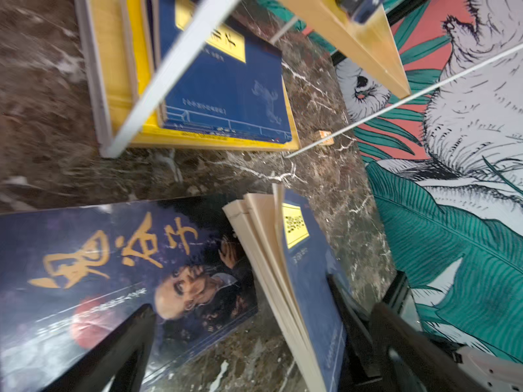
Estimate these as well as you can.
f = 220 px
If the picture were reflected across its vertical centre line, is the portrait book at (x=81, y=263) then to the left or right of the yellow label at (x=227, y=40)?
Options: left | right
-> right
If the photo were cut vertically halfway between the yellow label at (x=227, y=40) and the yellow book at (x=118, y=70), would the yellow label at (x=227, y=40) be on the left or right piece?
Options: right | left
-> right
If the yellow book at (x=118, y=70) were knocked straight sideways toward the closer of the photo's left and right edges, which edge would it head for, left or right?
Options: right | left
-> left
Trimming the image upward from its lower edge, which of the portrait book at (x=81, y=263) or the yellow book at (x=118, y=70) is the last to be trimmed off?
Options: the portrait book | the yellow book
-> the yellow book
